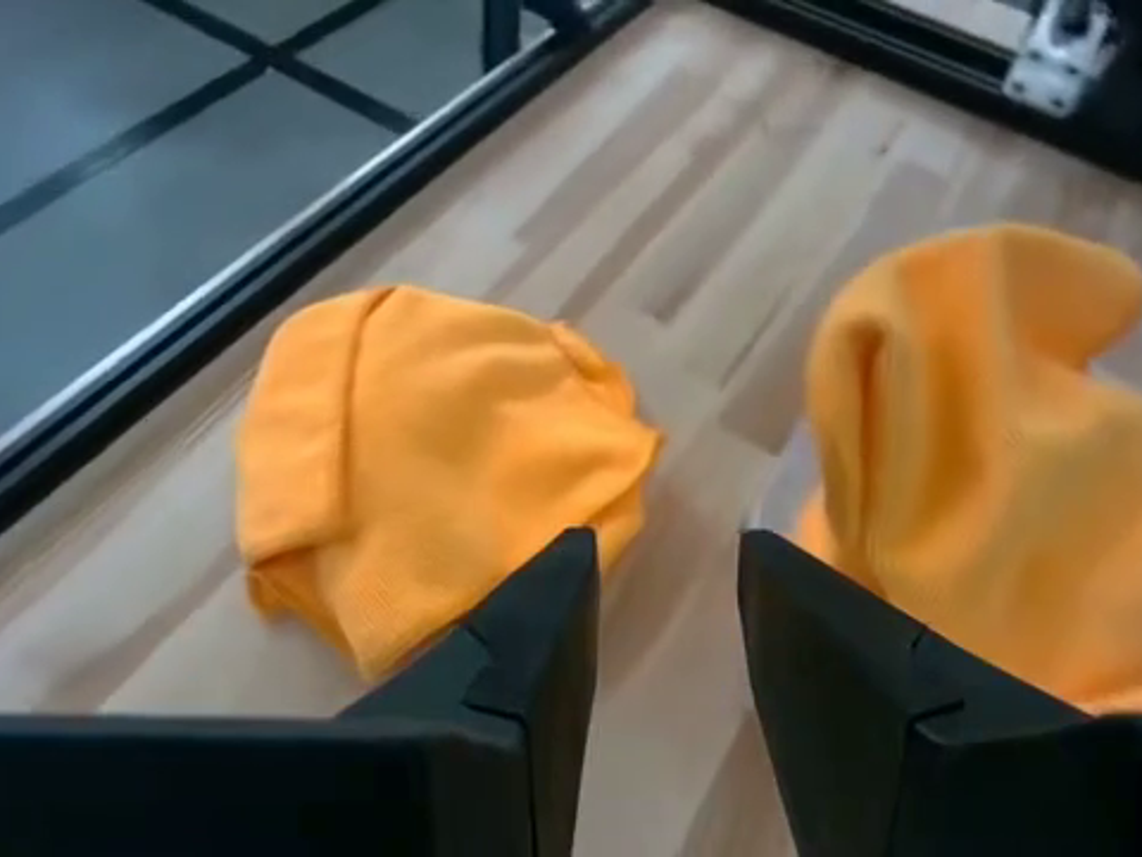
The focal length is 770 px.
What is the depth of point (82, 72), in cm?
188.6
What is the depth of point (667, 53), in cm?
60.2
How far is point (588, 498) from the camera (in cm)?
35.1
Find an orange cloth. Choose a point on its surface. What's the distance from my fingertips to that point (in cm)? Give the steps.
Where the fingertips would meet: at (678, 571), depth ≈ 11.0 cm
Orange cloth: at (446, 439), depth ≈ 34.5 cm
Ahead = object depth - fingertip depth = 34.5 - 11.0 = 23.5 cm
Right of the fingertips ≈ -8.2 cm
Down from the fingertips ≈ -1.8 cm
Distance = √(ahead² + right² + down²) = √(23.5² + (-8.2)² + (-1.8)²) = 25.0 cm
